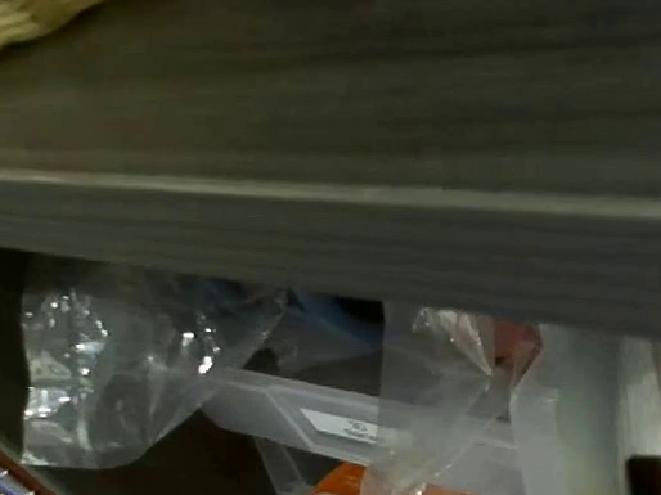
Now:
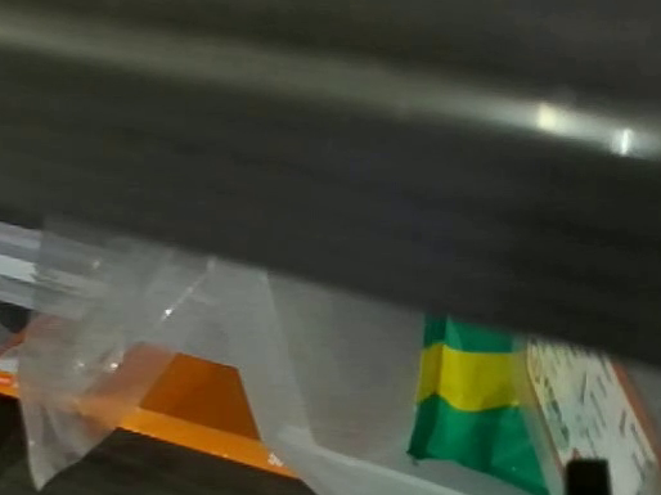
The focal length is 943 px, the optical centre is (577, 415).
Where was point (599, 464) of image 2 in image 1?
moved
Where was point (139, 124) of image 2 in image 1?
[600, 255]
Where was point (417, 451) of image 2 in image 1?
out of view
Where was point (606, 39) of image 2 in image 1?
out of view
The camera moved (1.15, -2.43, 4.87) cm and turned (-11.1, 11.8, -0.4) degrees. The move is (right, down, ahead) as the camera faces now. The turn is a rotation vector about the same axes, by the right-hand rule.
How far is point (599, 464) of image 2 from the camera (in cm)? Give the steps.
In image 1: it moved, so can't triangulate
Depth by eye ≈ 16.1 cm
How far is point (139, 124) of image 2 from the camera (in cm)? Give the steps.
In image 1: (600, 255)
Lens distortion: small
Corrected for the turn = (600, 255) rotated by (11.1, -11.8, 0.4) degrees = (401, 52)
Disparity in x = 401 - 139 = 262 px
Pixels from centre = 401 - 577 = -176 px
Depth = (focal length * move right - pixels from centre * move ahead) / disparity = (943 * 1.15 - (-176) * 4.87) / 262 = (1084.45 - (-857.12)) / 262 = 1941.57 / 262 = 7.4 cm
